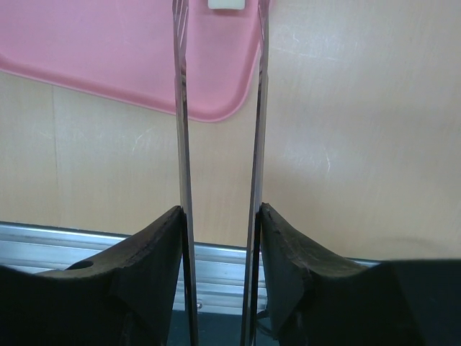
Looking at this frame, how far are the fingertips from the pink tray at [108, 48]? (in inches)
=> Approx. 6.7 inches
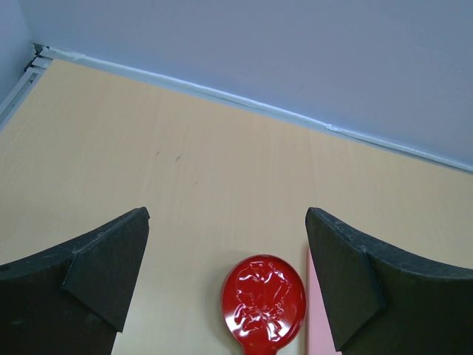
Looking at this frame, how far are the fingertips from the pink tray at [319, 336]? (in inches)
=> Approx. 12.7 inches
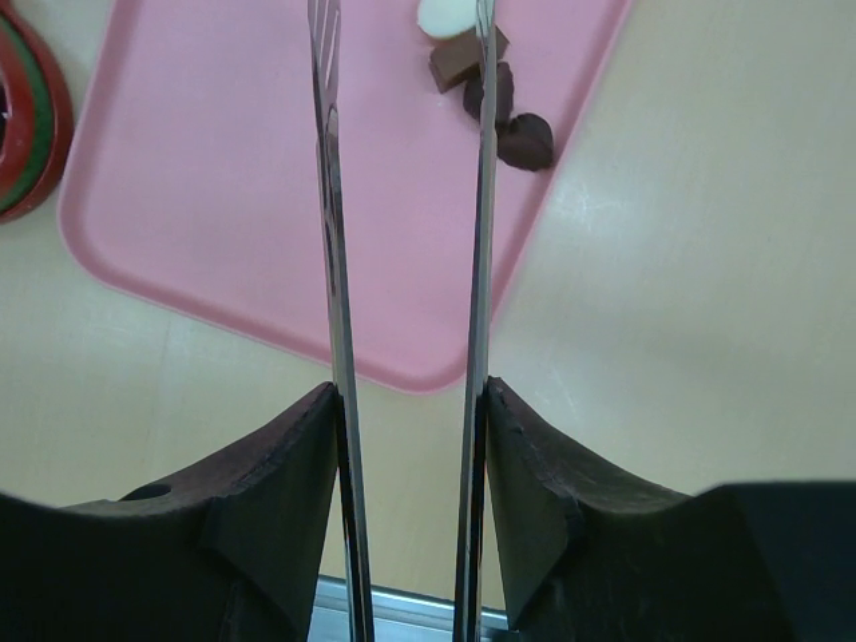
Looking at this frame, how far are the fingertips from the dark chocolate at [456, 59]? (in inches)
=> Approx. 6.7 inches
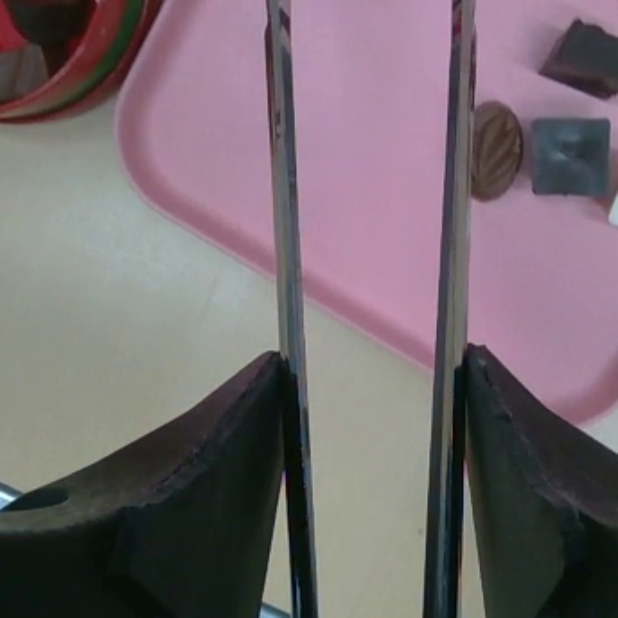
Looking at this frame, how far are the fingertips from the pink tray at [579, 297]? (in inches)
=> Approx. 5.6 inches
